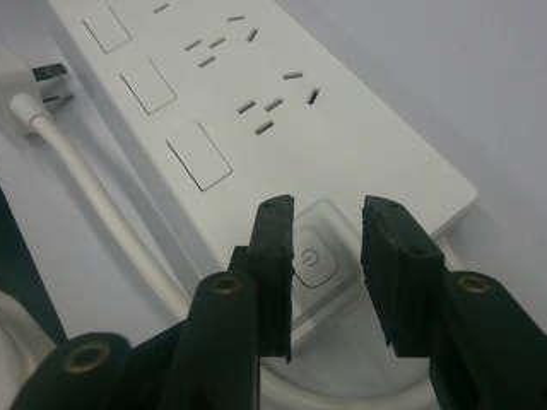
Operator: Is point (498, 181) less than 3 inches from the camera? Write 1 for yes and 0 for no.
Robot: 0
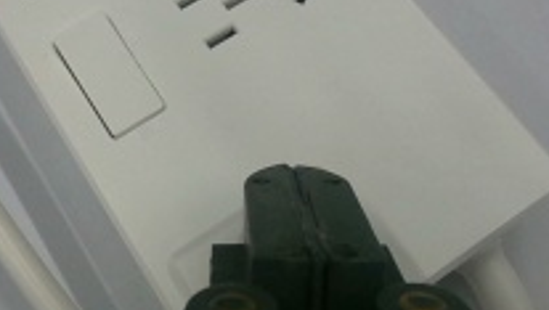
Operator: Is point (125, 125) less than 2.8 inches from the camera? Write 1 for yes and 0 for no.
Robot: 0
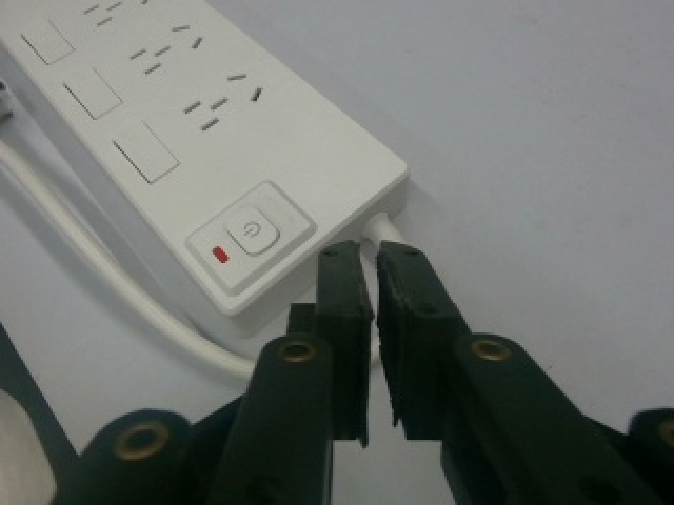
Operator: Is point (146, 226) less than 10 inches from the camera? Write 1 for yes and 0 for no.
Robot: 1
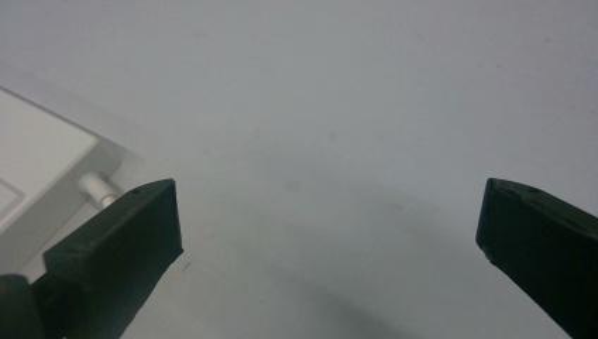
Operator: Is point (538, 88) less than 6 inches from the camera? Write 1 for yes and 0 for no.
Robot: 0
